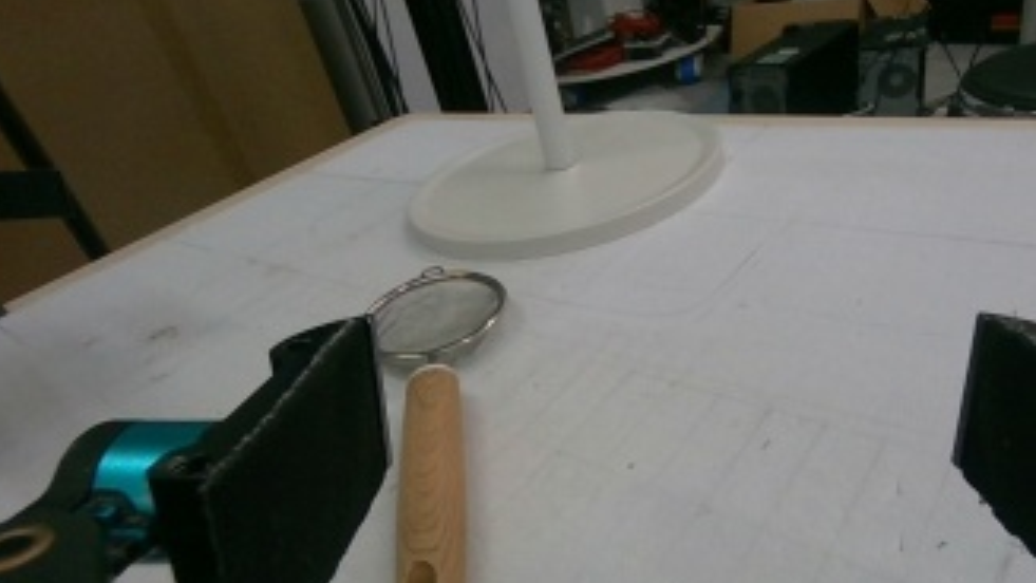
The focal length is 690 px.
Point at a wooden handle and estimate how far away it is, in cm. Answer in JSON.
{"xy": [432, 416], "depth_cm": 24.3}
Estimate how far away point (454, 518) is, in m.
0.208
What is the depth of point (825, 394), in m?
0.237
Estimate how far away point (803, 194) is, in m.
0.367
